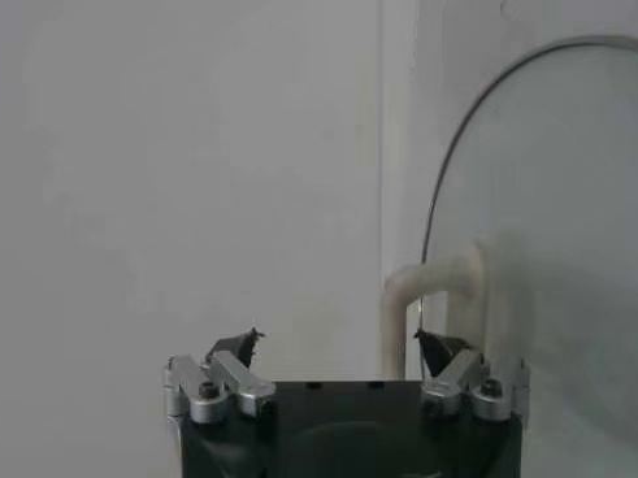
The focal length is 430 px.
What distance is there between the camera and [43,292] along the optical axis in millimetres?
488

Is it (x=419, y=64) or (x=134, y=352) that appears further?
(x=134, y=352)

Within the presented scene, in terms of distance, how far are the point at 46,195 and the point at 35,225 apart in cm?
3.6

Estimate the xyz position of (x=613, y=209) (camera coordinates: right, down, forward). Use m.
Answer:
(0.110, -0.011, 0.159)

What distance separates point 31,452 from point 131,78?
0.46 m

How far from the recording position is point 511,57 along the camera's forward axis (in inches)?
8.68

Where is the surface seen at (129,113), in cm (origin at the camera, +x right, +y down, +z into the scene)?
(-21.4, -14.1, 47.8)

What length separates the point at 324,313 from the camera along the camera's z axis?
54.3cm

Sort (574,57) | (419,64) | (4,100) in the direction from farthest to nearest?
(4,100) → (419,64) → (574,57)

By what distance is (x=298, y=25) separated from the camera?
492 mm

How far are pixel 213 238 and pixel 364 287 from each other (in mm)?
199

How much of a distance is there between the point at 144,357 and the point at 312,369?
0.21m

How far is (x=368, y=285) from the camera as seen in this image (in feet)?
1.80

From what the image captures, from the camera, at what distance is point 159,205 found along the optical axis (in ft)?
1.62

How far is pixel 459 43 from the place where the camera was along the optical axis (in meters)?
0.28

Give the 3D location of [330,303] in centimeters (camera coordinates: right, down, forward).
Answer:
(1.5, 8.2, 54.3)

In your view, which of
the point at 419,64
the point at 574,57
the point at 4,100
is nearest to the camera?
the point at 574,57

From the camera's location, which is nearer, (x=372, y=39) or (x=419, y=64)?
(x=419, y=64)

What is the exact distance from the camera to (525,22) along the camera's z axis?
0.682 feet

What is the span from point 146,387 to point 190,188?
0.25 metres

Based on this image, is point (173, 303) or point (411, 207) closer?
point (411, 207)

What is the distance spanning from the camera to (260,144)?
50.4 centimetres

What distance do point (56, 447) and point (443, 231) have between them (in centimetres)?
52.5
